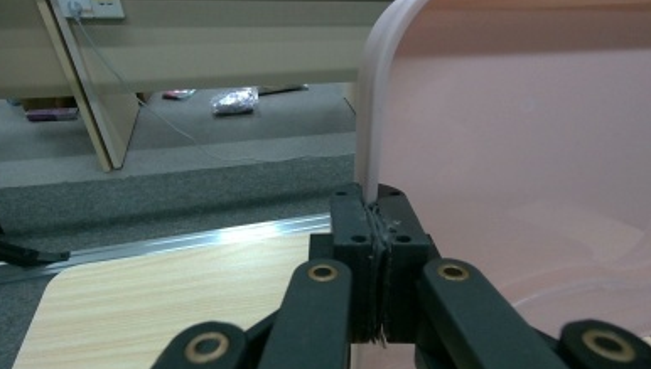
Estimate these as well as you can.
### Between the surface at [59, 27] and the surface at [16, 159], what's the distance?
approx. 2.4 ft

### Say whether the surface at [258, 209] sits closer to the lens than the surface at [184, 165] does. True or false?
true

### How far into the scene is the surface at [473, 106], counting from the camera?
approx. 0.6 ft

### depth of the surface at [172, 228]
approx. 4.3 ft

